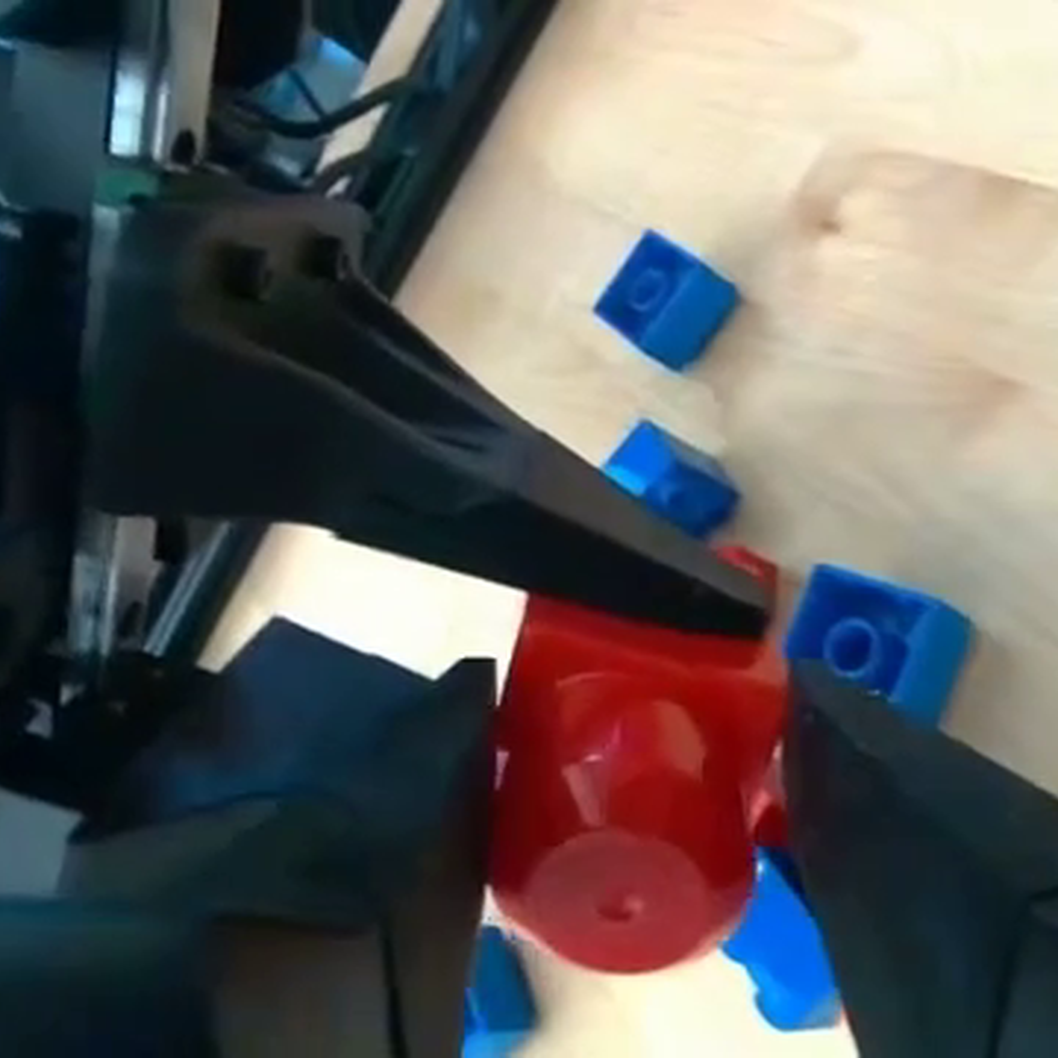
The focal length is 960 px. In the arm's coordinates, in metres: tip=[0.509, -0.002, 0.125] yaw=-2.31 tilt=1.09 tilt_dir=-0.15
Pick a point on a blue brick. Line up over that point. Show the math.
Blue brick: at (665, 471)
Where the gripper would land: (677, 712)
Error right in the image ≈ -0.071 m
Error up in the image ≈ 0.100 m
Image right, in the arm's axes = (cos(yaw), sin(yaw)) = (cos(-2.31), sin(-2.31)) = (-0.674, -0.739)
Image up, in the arm's axes = (-sin(yaw), cos(yaw)) = (0.739, -0.674)
Move = error right · image right + error up · image up = -0.071 · (-0.674, -0.739) + 0.100 · (0.739, -0.674) = (0.122, -0.015) m
Goal = tip + move = (0.509, -0.002) + (0.122, -0.015) = (0.631, -0.017) m
Distance to move = √(0.122² + (-0.015)²) = 0.123 m
Lined up to begin with (within 0.02 m)? 0.123 ≥ 0.02, so no
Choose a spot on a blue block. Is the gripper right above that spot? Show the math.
Blue block: at (665, 304)
Where the gripper would land: (677, 712)
Error right in the image ≈ -0.071 m
Error up in the image ≈ 0.161 m
Image right, in the arm's axes = (cos(yaw), sin(yaw)) = (cos(-2.31), sin(-2.31)) = (-0.674, -0.739)
Image up, in the arm's axes = (-sin(yaw), cos(yaw)) = (0.739, -0.674)
Move = error right · image right + error up · image up = -0.071 · (-0.674, -0.739) + 0.161 · (0.739, -0.674) = (0.167, -0.056) m
Goal = tip + move = (0.509, -0.002) + (0.167, -0.056) = (0.676, -0.058) m
Distance to move = √(0.167² + (-0.056)²) = 0.176 m
Lined up (within 0.02 m)? 0.176 ≥ 0.02, so no
